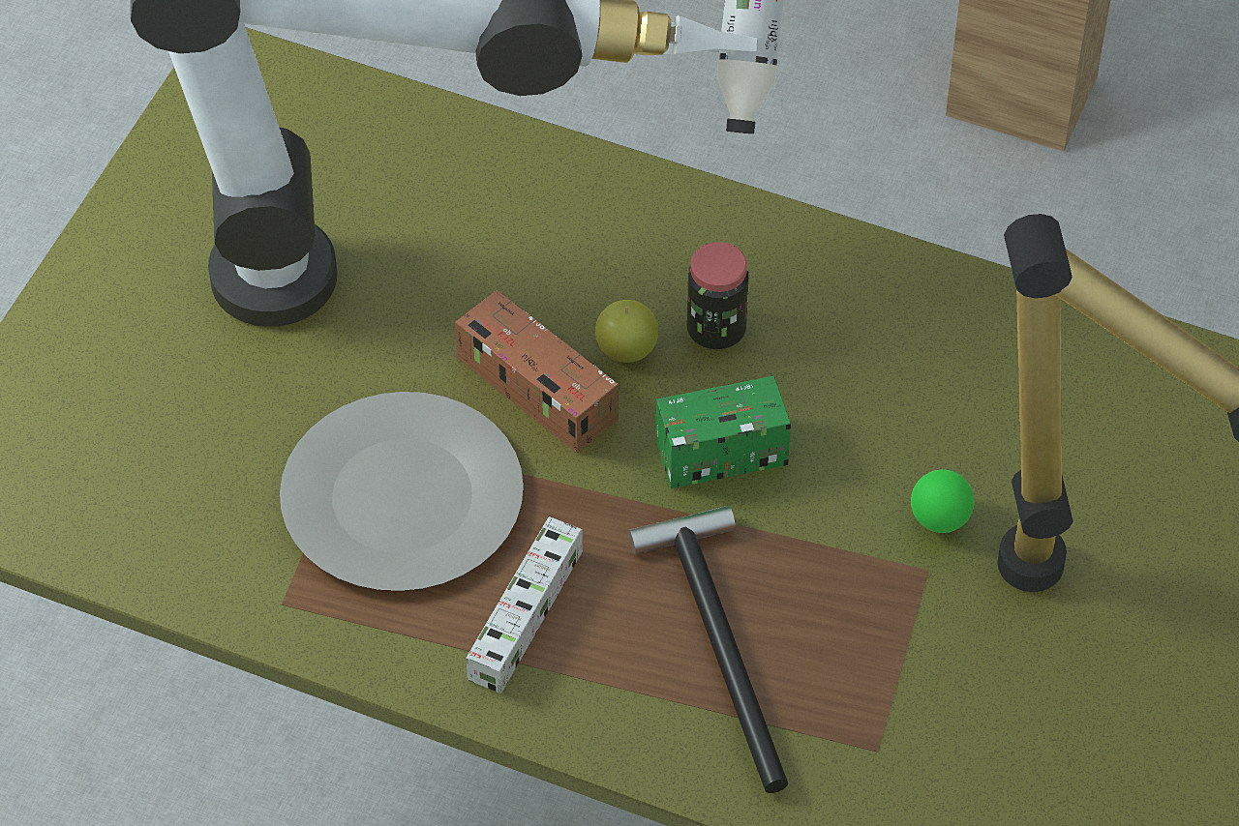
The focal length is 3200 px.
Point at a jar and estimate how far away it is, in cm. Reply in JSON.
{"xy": [717, 295], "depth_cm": 346.1}
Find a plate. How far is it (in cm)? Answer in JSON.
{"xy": [401, 490], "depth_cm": 342.3}
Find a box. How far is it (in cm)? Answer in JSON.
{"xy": [524, 604], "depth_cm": 328.9}
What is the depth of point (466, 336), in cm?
348.4
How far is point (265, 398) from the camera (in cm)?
350.4
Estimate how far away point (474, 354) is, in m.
3.50
